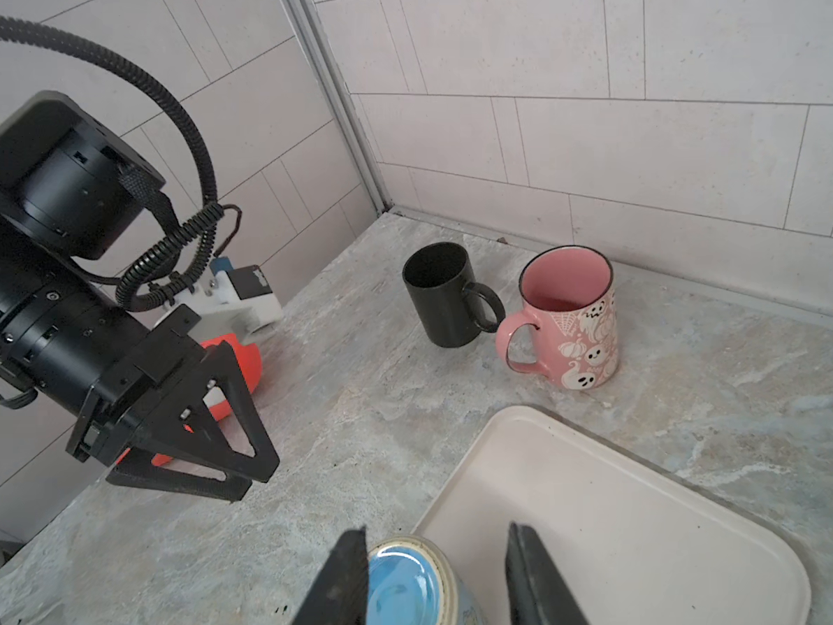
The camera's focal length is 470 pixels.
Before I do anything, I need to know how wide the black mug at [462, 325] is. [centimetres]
7.7
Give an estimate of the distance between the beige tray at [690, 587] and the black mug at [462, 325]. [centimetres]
31.9
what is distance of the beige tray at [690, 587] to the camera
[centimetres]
35.5
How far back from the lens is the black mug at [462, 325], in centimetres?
57.4
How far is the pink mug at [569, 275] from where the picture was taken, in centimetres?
48.7
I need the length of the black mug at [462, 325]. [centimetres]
12.2
